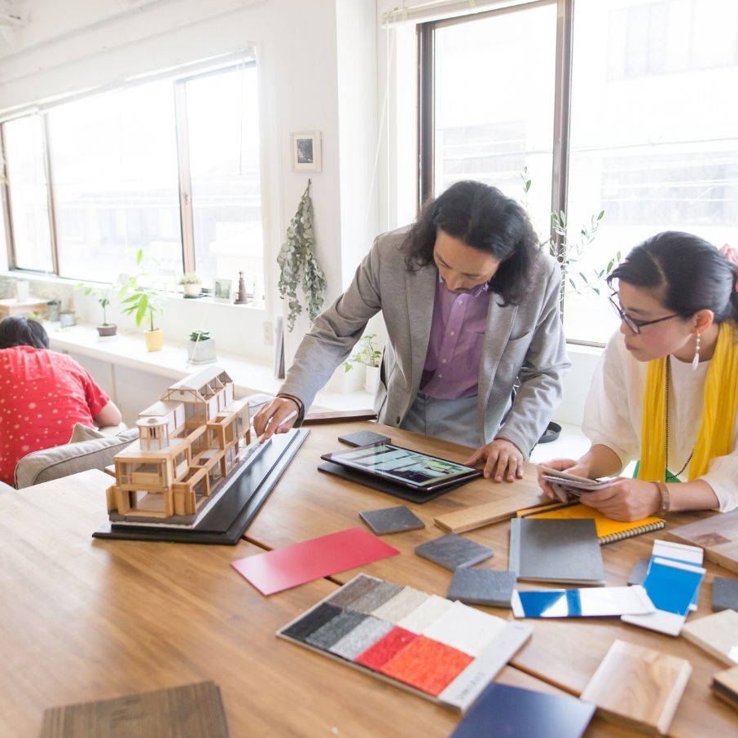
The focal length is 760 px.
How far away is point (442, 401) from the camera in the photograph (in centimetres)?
213

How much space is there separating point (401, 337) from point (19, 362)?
1631 millimetres

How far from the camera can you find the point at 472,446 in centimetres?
211

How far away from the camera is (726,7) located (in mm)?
2870

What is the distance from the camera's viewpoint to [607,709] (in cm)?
92

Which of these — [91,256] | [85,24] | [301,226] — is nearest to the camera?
[301,226]

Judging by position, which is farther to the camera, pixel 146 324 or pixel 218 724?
pixel 146 324

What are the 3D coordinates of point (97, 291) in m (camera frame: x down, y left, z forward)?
(-0.58, 2.02, 5.59)

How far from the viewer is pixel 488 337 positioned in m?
1.97

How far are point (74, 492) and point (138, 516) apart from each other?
320mm

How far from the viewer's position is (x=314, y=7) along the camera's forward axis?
137 inches

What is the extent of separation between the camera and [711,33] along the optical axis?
292 centimetres

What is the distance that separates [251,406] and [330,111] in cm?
195

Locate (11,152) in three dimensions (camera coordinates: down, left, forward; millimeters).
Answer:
(-1912, 3157, 6595)

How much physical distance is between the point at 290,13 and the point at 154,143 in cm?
181

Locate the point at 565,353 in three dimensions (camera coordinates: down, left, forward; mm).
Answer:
(-44, -534, 2075)

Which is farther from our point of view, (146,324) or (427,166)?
(146,324)

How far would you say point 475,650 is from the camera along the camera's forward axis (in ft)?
3.44

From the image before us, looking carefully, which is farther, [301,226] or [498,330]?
[301,226]

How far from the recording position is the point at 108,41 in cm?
493

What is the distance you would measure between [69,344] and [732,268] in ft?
14.9

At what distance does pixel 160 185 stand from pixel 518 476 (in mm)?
4089

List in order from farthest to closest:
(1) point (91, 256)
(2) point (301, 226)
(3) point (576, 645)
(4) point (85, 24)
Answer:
1. (1) point (91, 256)
2. (4) point (85, 24)
3. (2) point (301, 226)
4. (3) point (576, 645)
